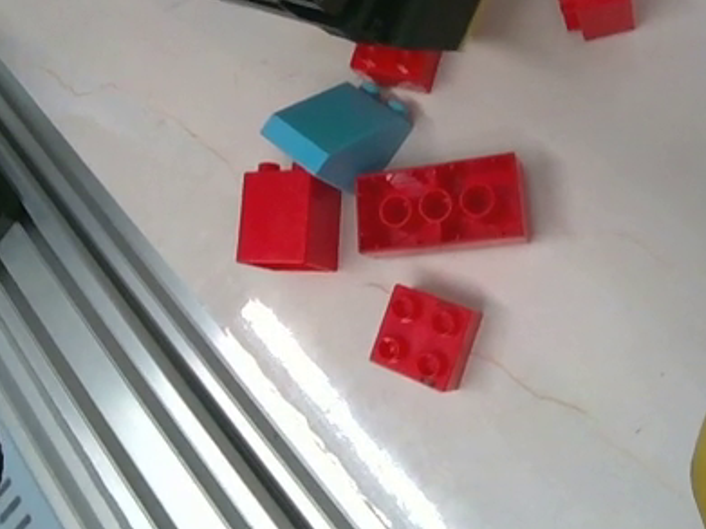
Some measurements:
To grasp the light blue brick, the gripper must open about 4.5cm.
